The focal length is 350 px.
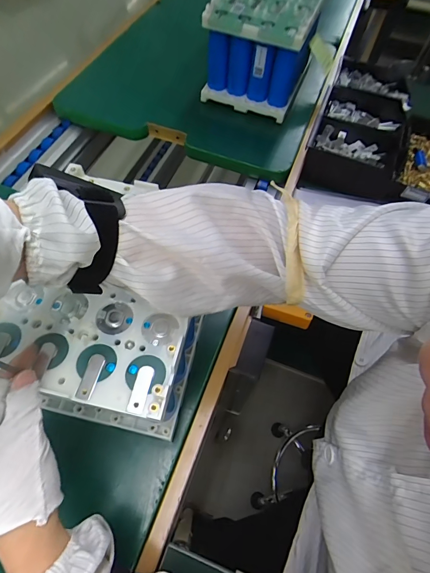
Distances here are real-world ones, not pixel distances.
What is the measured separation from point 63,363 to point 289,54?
60.5 centimetres

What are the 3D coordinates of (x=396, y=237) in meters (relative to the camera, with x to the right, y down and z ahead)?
(0.137, -0.037, 0.261)

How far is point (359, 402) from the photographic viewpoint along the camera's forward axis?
31.1 cm

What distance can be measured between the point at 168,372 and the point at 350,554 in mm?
200

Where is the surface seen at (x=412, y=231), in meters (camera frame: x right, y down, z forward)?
(0.147, -0.041, 0.258)

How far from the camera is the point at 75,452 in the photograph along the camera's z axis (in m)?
0.40

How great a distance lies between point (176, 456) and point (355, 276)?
0.28m

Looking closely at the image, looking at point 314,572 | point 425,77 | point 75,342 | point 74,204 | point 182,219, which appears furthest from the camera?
point 425,77

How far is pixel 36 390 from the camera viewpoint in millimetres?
267

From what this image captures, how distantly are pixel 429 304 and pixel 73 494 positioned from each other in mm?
392

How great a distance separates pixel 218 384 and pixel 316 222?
0.24 meters

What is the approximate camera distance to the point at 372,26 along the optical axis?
1.15 meters

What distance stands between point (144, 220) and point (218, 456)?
3.329 feet

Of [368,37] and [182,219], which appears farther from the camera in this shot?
[368,37]

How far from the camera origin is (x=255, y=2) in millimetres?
624

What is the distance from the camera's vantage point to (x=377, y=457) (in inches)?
12.52

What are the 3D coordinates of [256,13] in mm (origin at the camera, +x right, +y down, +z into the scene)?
(70, -461, 584)

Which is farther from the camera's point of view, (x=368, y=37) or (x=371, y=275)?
(x=368, y=37)

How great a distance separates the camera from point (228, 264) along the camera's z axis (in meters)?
0.25

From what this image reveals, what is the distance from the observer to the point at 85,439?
0.40 metres

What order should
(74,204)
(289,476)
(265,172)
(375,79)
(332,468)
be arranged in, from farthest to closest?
(289,476), (375,79), (265,172), (332,468), (74,204)

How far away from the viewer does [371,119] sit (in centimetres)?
69.3

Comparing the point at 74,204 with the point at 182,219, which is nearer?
the point at 74,204
